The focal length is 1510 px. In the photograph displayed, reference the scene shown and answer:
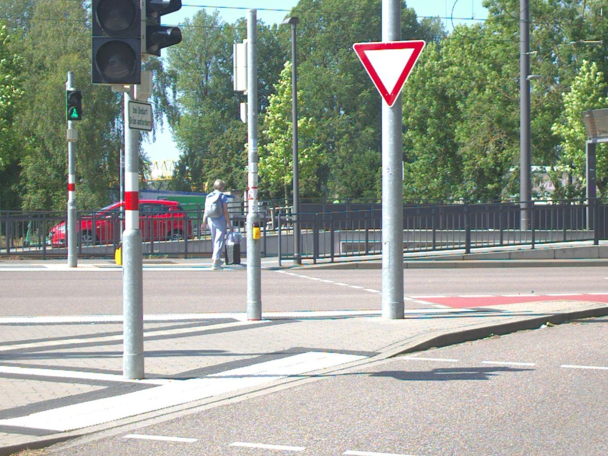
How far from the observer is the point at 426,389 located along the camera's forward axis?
1182cm

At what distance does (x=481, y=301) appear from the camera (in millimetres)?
20612

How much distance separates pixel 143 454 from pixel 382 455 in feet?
4.58

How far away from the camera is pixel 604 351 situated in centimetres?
1479

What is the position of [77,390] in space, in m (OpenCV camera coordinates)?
(-1.72, 1.23, 11.53)

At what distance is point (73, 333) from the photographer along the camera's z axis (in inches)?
624

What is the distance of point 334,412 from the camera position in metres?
10.5

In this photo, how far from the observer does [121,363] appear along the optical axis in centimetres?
1341

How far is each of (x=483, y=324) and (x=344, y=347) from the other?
263 cm

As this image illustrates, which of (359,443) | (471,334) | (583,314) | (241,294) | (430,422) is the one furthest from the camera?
(241,294)

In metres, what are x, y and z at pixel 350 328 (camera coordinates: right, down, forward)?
(0.50, 1.08, 16.31)

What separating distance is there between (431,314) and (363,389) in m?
5.90

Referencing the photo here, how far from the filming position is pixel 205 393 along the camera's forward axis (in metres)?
11.5

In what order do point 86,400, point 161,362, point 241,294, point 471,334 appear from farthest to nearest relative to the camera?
point 241,294, point 471,334, point 161,362, point 86,400

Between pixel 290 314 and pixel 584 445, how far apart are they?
858cm

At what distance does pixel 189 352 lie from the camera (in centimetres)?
1415

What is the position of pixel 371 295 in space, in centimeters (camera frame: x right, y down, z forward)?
(95, 94, 2127)

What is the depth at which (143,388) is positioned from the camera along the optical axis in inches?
466

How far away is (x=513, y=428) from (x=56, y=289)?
40.4 ft

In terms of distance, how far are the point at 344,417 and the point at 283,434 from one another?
0.86 m

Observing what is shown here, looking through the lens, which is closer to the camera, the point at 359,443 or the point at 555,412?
the point at 359,443

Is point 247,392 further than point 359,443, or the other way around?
point 247,392

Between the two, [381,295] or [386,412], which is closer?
[386,412]
